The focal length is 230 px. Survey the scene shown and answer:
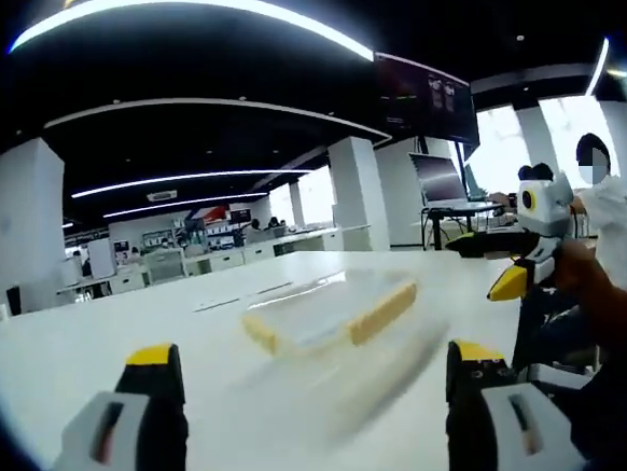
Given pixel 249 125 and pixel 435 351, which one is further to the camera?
pixel 249 125

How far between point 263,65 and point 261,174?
3671mm

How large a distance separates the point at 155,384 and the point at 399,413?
18.0 cm

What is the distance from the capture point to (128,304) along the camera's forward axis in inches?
22.11

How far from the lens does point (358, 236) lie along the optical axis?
4403 mm

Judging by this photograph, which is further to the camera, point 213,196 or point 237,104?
point 213,196

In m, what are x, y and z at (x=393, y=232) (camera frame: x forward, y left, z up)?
(4.931, -1.813, 0.079)

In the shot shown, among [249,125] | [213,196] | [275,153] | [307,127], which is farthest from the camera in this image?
[213,196]

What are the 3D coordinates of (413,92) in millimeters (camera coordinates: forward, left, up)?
(752, -418, 605)

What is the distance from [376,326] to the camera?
0.190m

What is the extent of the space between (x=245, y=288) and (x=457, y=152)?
5.515 ft

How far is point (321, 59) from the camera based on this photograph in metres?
2.134

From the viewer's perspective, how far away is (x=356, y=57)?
2.159 metres

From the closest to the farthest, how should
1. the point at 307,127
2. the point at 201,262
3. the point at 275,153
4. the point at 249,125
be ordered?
the point at 201,262
the point at 249,125
the point at 307,127
the point at 275,153

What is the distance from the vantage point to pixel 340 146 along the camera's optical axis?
177.17 inches

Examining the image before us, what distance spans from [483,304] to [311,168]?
5610 mm

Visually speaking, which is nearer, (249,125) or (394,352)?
(394,352)

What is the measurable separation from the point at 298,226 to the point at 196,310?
17.322 feet

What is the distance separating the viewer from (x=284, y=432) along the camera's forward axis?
0.134 meters

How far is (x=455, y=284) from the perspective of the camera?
0.398 meters

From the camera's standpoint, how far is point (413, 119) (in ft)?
2.595

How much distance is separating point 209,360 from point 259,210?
6035 mm

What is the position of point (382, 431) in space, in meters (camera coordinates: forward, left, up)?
(0.121, -0.054, -0.151)
